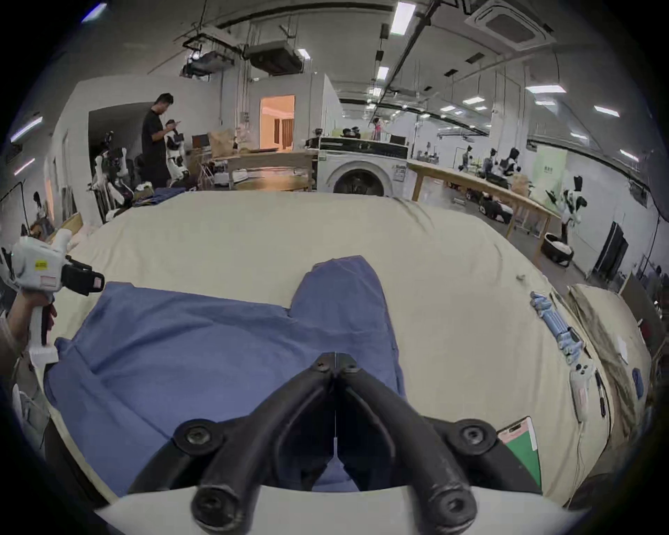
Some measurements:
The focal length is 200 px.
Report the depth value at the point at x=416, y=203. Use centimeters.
82.4 cm
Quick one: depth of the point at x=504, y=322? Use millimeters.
277 mm
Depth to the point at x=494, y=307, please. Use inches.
12.2 in
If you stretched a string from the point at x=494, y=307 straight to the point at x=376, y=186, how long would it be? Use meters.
1.149 m
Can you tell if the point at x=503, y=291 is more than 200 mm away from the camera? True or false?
true
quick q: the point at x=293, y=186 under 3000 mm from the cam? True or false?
true
